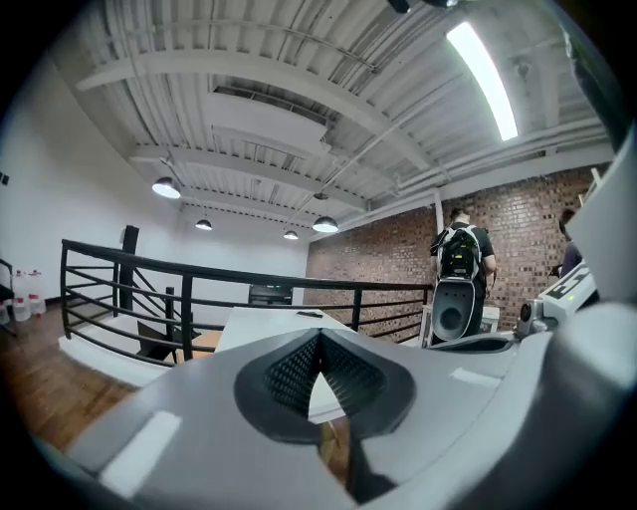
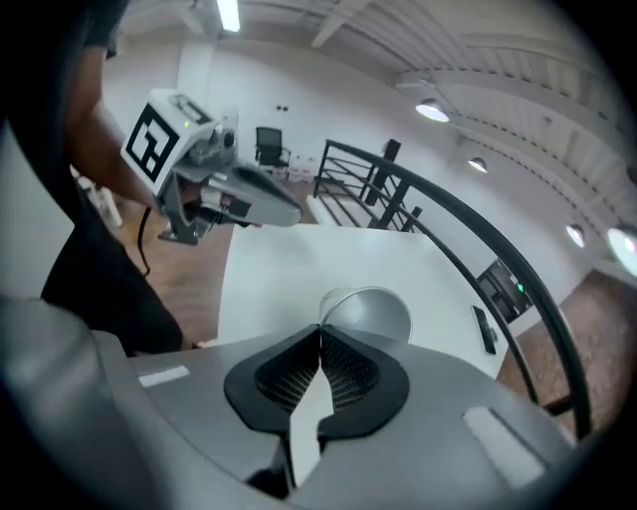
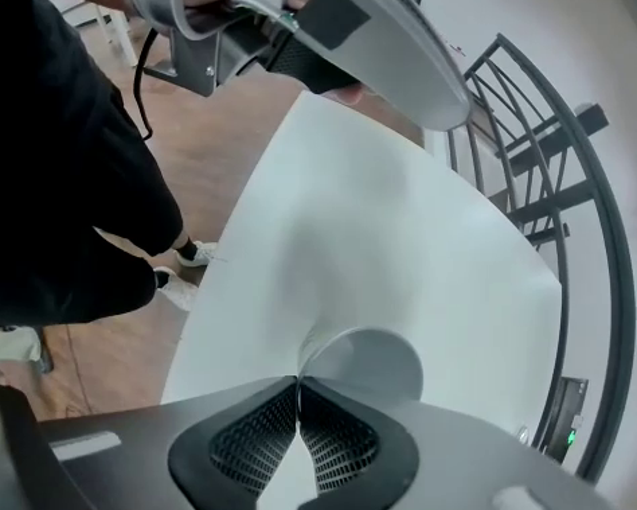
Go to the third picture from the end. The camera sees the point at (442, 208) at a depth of 2.07 metres.
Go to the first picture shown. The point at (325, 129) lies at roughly 1.48 metres from the camera.
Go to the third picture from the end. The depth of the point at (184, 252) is 4.45 metres.
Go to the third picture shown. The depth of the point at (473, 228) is 0.27 metres.
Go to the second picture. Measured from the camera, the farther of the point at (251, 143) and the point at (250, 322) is the point at (251, 143).
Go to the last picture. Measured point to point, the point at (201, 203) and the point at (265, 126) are 0.64 metres apart.
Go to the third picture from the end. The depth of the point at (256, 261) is 5.62 metres.
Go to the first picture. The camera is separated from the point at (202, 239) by 4.75 metres.
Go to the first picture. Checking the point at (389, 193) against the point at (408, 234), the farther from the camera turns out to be the point at (389, 193).
